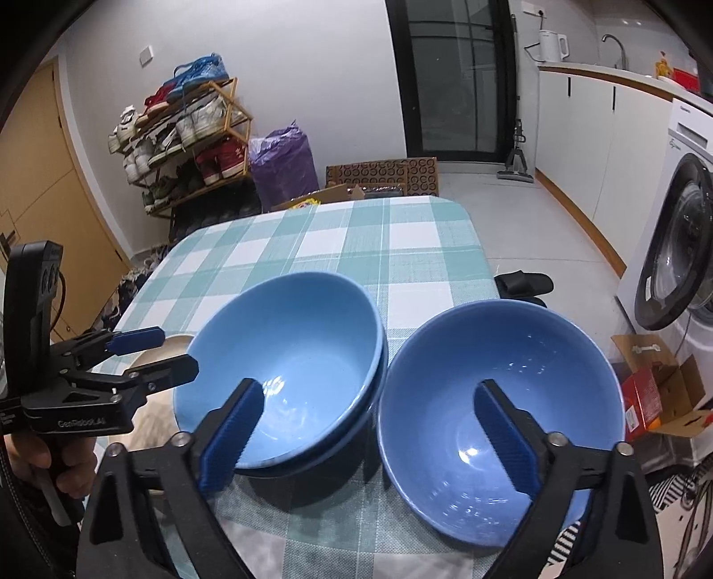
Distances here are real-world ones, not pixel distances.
> What's the spatial distance between the point at 562,250 and the point at 533,452? Tell me briefly.
roughly 1.313m
> What's the spatial distance between the point at 529,280 and the point at 202,182? Tell me briefly.
roughly 1.386m
> What's the spatial distance between the point at 459,364 and the point at 366,212? Tell me briefly.
roughly 0.369m
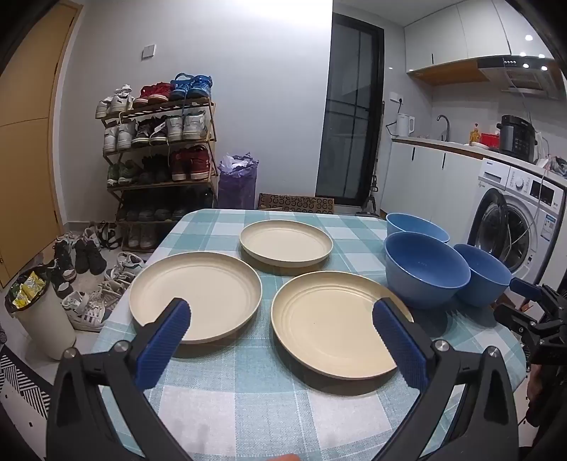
> What's the spatial distance between the point at 259,204 and the point at 406,245? Tell me briefly.
roughly 1.060m
> What's the spatial distance between the point at 124,112 and the point at 449,144? Tell me briefly.
roughly 2.107m
> What's the spatial distance between the point at 255,115 and the point at 393,230? Tell me briefly.
roughly 1.086m
